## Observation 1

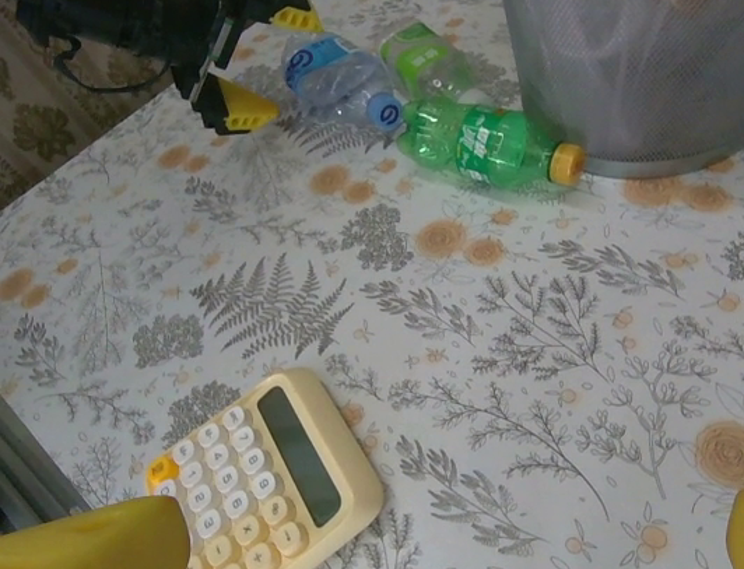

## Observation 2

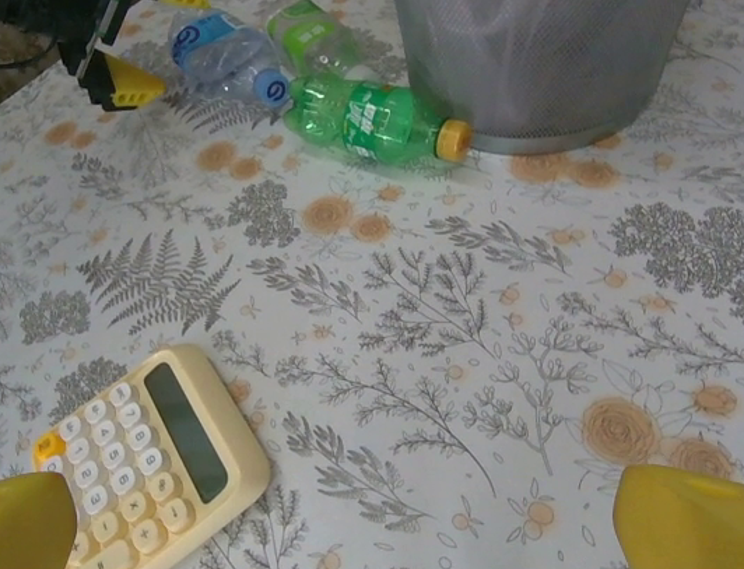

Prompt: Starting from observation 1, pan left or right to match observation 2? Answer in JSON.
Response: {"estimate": "right"}

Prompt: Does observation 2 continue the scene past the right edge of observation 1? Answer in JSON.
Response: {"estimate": "yes"}

